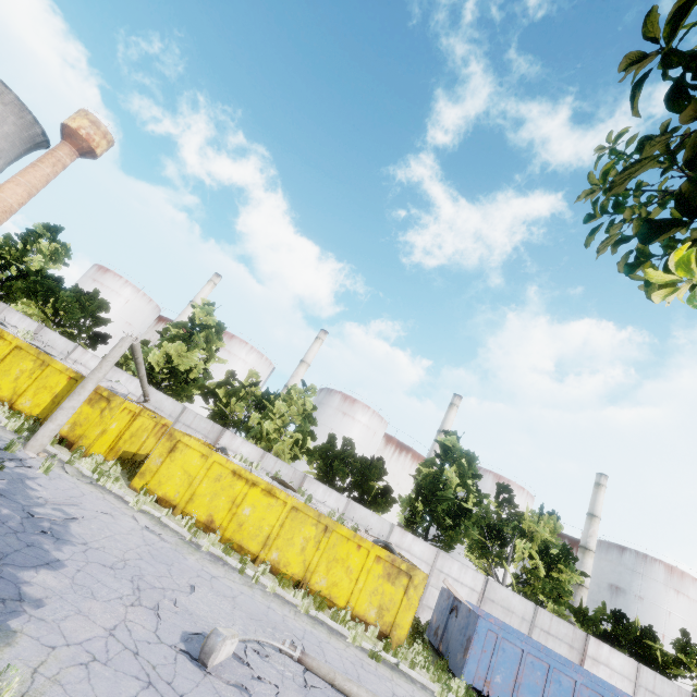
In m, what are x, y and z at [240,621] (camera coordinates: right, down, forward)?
(-2.51, 6.33, 8.09)

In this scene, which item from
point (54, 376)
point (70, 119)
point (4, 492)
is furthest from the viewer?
point (70, 119)

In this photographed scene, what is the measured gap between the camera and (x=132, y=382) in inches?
882

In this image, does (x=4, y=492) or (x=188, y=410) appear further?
(x=188, y=410)

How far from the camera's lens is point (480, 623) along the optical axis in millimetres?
12867

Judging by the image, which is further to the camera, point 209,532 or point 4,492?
point 209,532

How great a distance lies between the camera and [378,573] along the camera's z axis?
13031 mm

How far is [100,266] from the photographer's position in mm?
59312

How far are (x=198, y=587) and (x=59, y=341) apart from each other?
22.3m

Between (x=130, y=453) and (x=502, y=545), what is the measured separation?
23509mm

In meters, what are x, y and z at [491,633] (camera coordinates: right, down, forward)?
(5.27, 10.48, 12.82)

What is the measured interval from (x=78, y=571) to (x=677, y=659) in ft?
120

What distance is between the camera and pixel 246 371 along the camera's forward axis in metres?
55.7

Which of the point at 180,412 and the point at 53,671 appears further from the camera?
the point at 180,412

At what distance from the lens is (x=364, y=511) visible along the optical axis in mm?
20469

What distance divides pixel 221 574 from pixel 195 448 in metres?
5.35

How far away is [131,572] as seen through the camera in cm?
759

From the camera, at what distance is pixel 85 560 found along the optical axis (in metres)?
7.06

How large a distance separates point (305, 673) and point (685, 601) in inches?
2563

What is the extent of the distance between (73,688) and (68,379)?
46.3ft

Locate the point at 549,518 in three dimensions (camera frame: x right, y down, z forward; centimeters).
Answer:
(1370, 1162, 2377)

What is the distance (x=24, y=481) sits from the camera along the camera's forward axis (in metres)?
8.80

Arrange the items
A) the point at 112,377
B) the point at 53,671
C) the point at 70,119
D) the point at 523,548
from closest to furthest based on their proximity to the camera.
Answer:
the point at 53,671 < the point at 112,377 < the point at 523,548 < the point at 70,119
